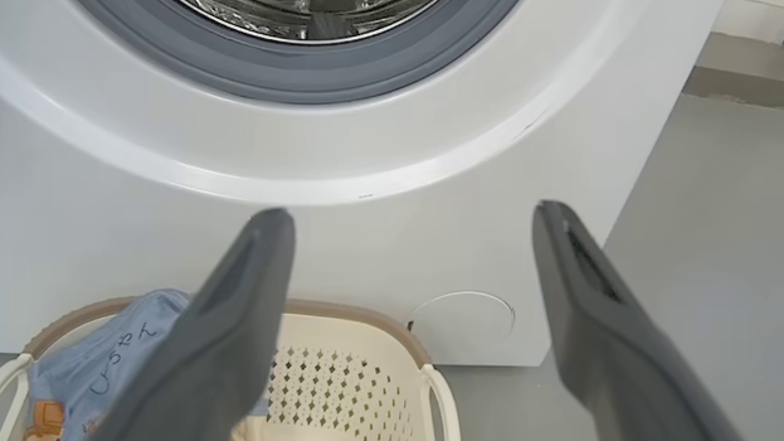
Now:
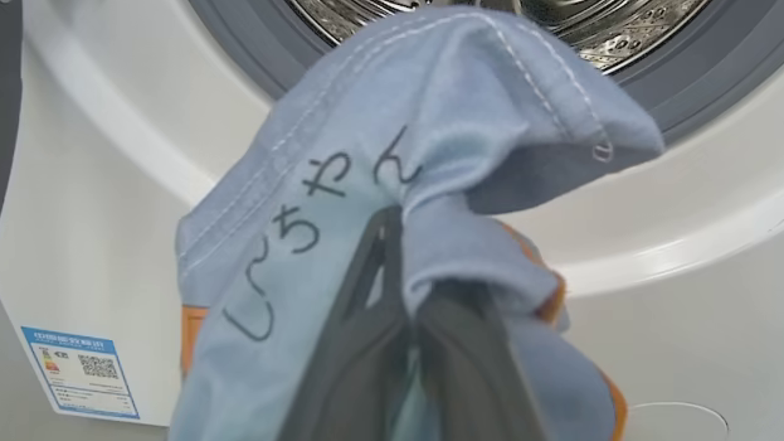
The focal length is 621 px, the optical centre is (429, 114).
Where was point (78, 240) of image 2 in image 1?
out of view
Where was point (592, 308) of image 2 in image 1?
[387, 208]
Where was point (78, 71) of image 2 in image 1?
out of view
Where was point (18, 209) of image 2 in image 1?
out of view
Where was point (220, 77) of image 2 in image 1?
[61, 10]
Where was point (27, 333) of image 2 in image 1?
out of view
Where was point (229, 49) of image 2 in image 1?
out of view
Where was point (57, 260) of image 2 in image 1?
out of view
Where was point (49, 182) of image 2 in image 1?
out of view
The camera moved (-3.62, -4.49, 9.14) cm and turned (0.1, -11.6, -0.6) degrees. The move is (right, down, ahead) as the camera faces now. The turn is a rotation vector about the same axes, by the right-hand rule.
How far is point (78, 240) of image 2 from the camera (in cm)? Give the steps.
Match in image 1: out of view, so can't triangulate
Estimated depth ≈ 35.7 cm
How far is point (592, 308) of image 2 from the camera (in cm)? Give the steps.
Match in image 1: (387, 208)
Lens distortion: small
Without the rotation = (387, 208) rotated by (-0.1, 11.6, 0.6) degrees = (512, 210)
Shift in y = 210 − 308 = -98 px
Pixels from centre = 210 − 114 = 96 px
Depth = (focal length × move down − pixels from centre × move ahead) / shift = (621 × (-4.49) − 96 × 9.14) / (-98) = (-2788.29 − 877.44) / (-98) = -3665.73 / (-98) = 37.4 cm
